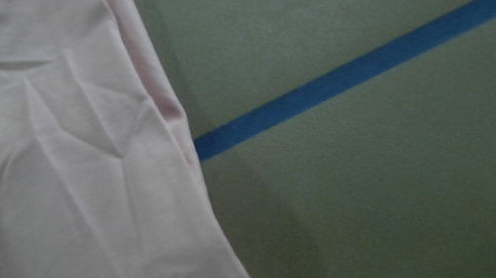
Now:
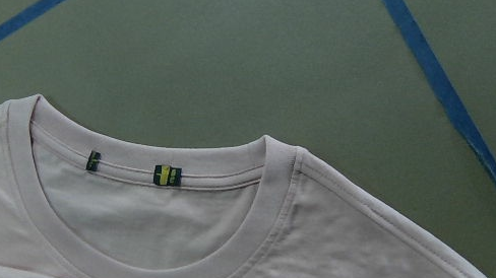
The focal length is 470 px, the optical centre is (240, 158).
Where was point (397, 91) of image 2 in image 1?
out of view
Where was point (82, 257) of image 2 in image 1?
out of view
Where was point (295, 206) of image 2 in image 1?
out of view
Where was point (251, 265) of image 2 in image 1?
out of view
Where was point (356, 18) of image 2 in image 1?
out of view
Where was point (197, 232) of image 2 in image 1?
out of view
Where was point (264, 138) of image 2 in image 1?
out of view
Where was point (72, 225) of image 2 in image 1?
out of view
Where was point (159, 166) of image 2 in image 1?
out of view
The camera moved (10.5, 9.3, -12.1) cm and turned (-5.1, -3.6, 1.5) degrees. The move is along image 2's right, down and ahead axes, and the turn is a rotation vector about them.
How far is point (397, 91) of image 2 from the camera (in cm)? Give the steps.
Match in image 1: out of view, so can't triangulate
Depth: about 26.2 cm
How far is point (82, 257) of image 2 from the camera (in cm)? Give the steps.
Match in image 1: out of view, so can't triangulate
Depth: about 29.3 cm
